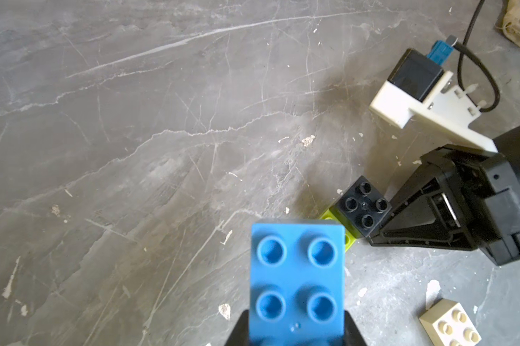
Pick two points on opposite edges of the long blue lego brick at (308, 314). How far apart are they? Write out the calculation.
Physical size ~ 3.1 cm
Opposite edges: (249, 314), (343, 314)
Apparent size = 343 - 249 = 94 px
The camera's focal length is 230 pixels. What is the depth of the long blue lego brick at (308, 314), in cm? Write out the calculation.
Distance from the camera = focal length * physical size / apparent size = 230 * 3.1 / 94 = 7.6 cm
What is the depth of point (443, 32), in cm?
29.6
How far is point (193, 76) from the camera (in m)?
0.248
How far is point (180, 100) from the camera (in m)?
0.240
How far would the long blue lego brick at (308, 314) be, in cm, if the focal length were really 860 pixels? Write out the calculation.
Distance from the camera = focal length * physical size / apparent size = 860 * 3.1 / 94 = 28.4 cm
